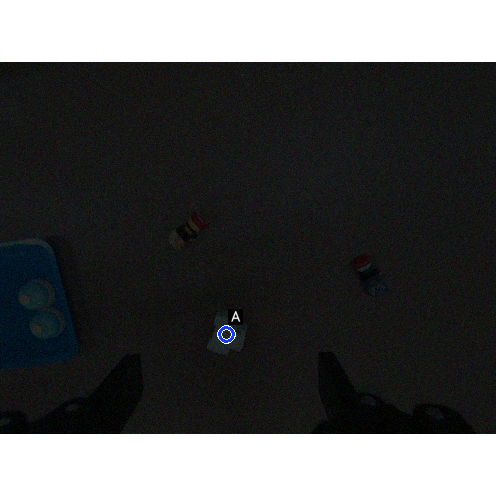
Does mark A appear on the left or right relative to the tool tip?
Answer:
Left
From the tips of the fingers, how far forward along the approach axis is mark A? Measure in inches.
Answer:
16 in
